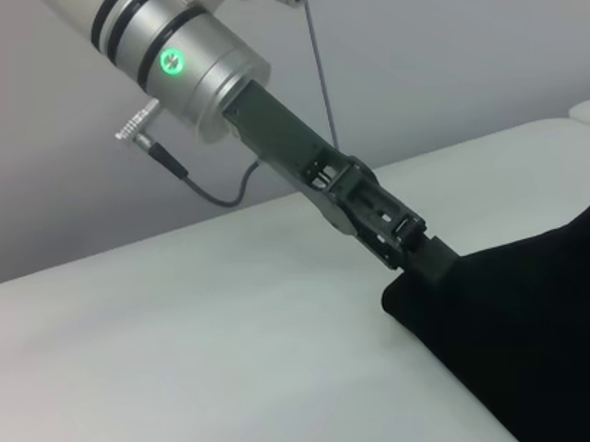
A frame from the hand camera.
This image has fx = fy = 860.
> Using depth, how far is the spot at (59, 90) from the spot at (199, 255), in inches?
Just about 7.4 inches.
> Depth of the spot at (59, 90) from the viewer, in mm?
Close to 743 millimetres.
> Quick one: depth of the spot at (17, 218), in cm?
Roughly 77.0 centimetres.
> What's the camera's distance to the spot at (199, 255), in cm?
69.0 centimetres from the camera.
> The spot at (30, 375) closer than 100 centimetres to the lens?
yes
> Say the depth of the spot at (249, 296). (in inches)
It's about 23.4 inches away.
